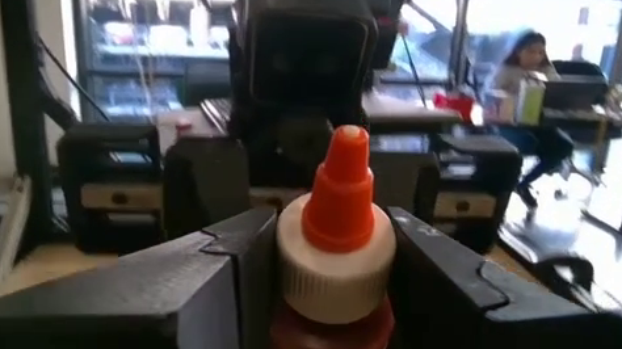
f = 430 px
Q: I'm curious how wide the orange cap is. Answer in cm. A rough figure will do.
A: 1 cm
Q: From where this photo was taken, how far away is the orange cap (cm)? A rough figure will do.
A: 8 cm
